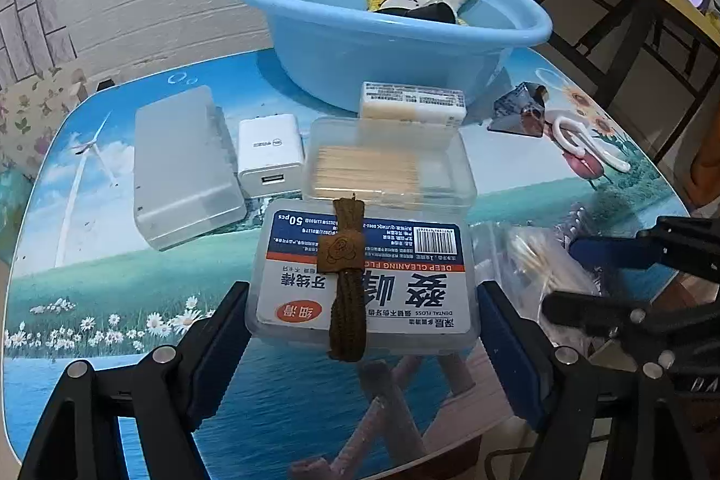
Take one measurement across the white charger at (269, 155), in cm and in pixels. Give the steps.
Physical span: about 3.7 cm
Opposite edges: (238, 160), (302, 150)
Span in the image = sqrt((302 - 238)^2 + (160 - 150)^2) = 65 px
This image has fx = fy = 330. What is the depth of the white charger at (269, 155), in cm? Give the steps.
Distance = focal length * physical span / span in the image = 330 * 3.7 / 65 = 18.8 cm
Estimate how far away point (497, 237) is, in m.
0.183
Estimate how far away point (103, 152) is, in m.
0.209
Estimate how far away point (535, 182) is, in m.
0.221
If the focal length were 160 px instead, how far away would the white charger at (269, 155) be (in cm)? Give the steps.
Distance = focal length * physical span / span in the image = 160 * 3.7 / 65 = 9.1 cm
